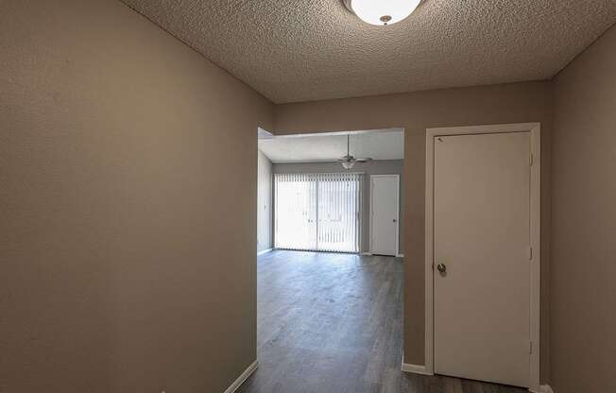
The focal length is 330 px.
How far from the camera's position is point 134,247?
5.42 feet

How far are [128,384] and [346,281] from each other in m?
4.47

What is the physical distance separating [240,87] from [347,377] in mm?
2506

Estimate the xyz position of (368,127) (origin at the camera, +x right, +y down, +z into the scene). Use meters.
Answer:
(0.54, -0.62, 2.95)

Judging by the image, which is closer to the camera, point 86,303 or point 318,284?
point 86,303

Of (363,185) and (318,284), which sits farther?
(363,185)

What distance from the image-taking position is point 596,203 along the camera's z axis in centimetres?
186

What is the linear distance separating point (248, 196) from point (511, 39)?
2.08 meters

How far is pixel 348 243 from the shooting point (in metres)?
8.44

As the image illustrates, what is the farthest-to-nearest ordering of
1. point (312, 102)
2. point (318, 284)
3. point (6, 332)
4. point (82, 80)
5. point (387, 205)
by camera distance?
point (387, 205) > point (318, 284) > point (312, 102) > point (82, 80) > point (6, 332)

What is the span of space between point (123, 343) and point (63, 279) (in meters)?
0.48

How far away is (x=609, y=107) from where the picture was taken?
1.75 meters

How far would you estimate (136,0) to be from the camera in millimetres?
1541

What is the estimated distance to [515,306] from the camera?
2621 mm

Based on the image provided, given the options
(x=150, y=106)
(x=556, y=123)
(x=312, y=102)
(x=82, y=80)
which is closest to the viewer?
(x=82, y=80)

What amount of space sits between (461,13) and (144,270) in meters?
2.06

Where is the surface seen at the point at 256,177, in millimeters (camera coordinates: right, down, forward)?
(-460, -173, 2949)

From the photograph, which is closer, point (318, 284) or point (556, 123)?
point (556, 123)

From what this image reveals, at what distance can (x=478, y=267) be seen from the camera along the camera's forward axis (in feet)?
8.85

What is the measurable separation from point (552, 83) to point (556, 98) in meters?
0.16

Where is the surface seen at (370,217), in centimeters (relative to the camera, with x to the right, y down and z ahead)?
(155, 53, 815)

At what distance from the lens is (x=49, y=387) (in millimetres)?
1281

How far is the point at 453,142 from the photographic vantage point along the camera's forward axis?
9.00 feet
